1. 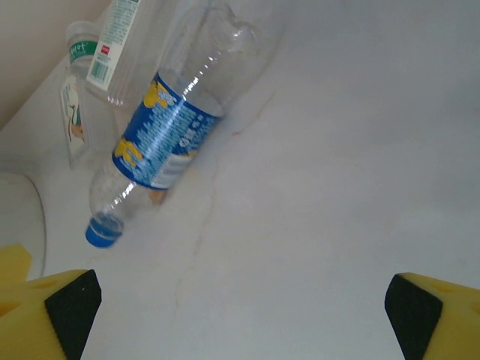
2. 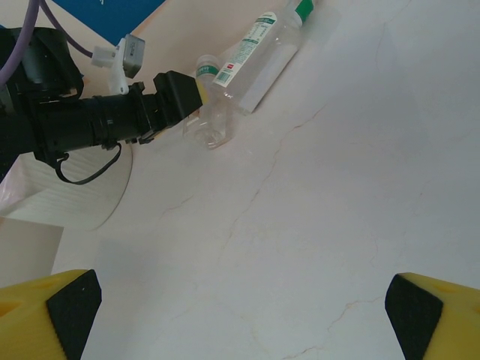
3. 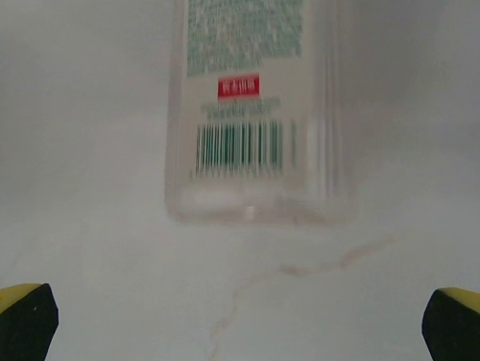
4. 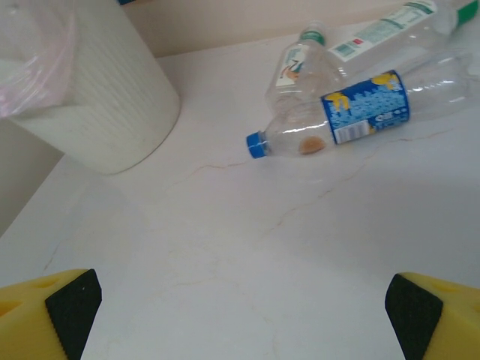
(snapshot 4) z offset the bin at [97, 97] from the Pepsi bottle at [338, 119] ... 9.9 cm
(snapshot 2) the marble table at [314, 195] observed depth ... 32.1 cm
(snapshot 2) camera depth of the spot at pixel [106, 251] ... 55.8 cm
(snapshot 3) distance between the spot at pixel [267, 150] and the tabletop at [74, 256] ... 14.6 cm
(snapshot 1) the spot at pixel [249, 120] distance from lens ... 22.7 cm
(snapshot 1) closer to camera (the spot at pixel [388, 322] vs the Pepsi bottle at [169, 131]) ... The spot at pixel [388, 322]
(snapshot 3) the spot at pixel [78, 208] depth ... 20.1 cm
